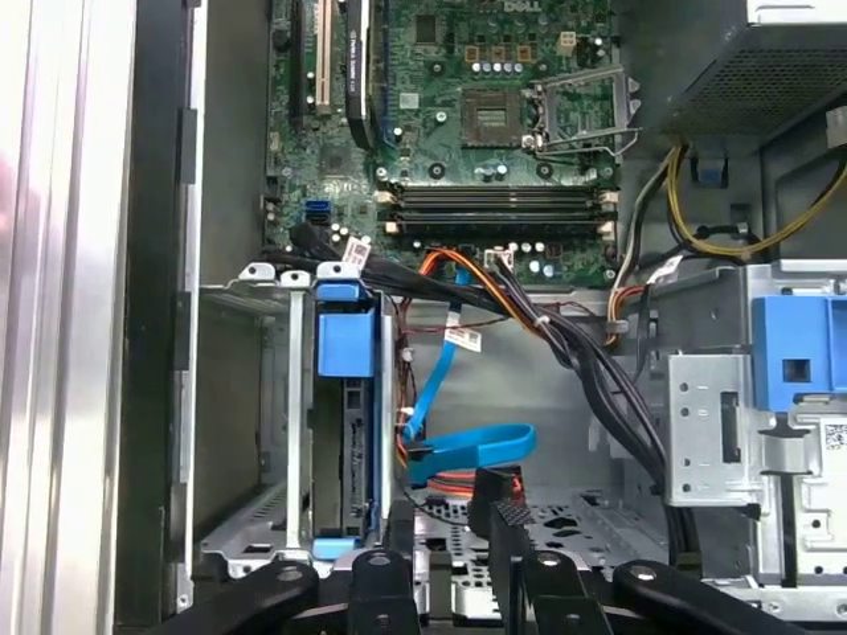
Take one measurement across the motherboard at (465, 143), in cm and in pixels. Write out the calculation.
Real size ≈ 24.7 cm
Opposite edges: (269, 143), (625, 143)
Size in the image = 625 - 269 = 356 px
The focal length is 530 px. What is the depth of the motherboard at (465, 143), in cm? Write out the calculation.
Depth = focal length * real size / size in the image = 530 * 24.7 / 356 = 36.8 cm
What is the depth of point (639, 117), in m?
0.341
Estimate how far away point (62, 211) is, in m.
0.398
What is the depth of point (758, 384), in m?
0.209
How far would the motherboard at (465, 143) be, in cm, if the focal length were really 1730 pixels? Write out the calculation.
Depth = focal length * real size / size in the image = 1730 * 24.7 / 356 = 120.0 cm
